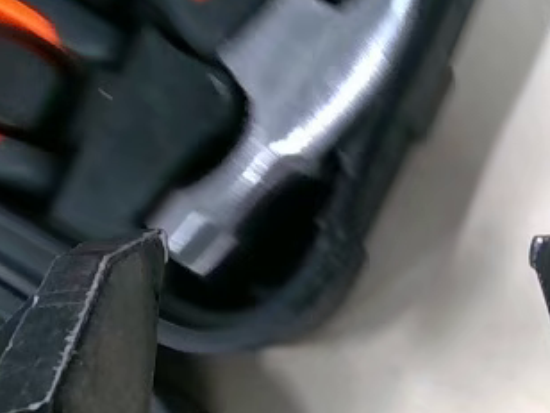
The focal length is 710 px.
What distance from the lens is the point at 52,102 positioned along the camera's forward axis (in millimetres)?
179

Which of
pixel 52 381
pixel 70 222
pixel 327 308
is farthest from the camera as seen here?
pixel 70 222

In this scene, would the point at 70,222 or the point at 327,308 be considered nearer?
the point at 327,308

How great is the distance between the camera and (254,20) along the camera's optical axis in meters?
0.160

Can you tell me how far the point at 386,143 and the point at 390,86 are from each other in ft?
0.039

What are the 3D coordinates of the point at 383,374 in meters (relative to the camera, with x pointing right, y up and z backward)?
(0.022, -0.034, -0.142)

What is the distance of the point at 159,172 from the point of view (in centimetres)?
16.2

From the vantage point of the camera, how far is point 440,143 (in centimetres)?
15.1

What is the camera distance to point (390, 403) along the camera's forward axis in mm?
140

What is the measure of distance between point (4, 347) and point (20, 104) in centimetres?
12.5

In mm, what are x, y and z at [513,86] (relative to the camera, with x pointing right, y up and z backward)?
(50, 25, -148)

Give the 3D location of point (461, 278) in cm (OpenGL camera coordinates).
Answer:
(3.8, -1.4, -14.1)

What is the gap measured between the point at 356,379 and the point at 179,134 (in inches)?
2.64

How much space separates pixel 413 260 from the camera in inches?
5.73

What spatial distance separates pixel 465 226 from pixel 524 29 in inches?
1.76

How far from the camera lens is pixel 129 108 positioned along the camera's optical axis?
0.557 feet

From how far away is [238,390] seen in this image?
153 millimetres

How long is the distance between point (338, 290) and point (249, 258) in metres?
0.026

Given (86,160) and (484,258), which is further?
(86,160)

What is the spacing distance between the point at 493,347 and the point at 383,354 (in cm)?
2.2

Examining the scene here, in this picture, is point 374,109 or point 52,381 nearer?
point 52,381

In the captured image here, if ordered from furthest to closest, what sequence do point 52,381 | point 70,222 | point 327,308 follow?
point 70,222
point 327,308
point 52,381

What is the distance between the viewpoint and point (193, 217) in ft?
0.508
